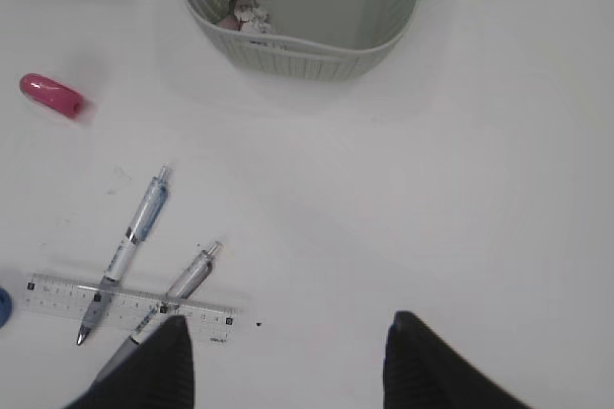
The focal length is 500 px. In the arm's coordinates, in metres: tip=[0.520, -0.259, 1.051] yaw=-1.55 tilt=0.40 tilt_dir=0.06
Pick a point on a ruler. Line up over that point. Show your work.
Ruler: at (54, 296)
Where the gripper would land: (285, 246)
Offset right in the image: about -0.175 m
Offset up in the image: about -0.034 m
Image right, in the arm's axes = (cos(yaw), sin(yaw)) = (cos(-1.55), sin(-1.55)) = (0.021, -1.000)
Image up, in the arm's axes = (-sin(yaw), cos(yaw)) = (1.000, 0.021)
Move = offset right * image right + offset up * image up = -0.175 * (0.021, -1.000) + (-0.034) * (1.000, 0.021) = (-0.038, 0.174) m
New position = tip + move = (0.520, -0.259) + (-0.038, 0.174) = (0.482, -0.085) m
Distance to move = sqrt((-0.038)^2 + 0.174^2) = 0.178 m
Lined up before the move (within 0.02 m)? 0.178 >= 0.02, so no
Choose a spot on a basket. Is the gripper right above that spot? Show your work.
Basket: at (308, 50)
Where the gripper would land: (285, 246)
Offset right in the image: about 0.015 m
Offset up in the image: about 0.129 m
Image right, in the arm's axes = (cos(yaw), sin(yaw)) = (cos(-1.55), sin(-1.55)) = (0.021, -1.000)
Image up, in the arm's axes = (-sin(yaw), cos(yaw)) = (1.000, 0.021)
Move = offset right * image right + offset up * image up = 0.015 * (0.021, -1.000) + 0.129 * (1.000, 0.021) = (0.129, -0.012) m
New position = tip + move = (0.520, -0.259) + (0.129, -0.012) = (0.649, -0.271) m
Distance to move = sqrt(0.129^2 + (-0.012)^2) = 0.130 m
Lined up (within 0.02 m)? 0.130 >= 0.02, so no
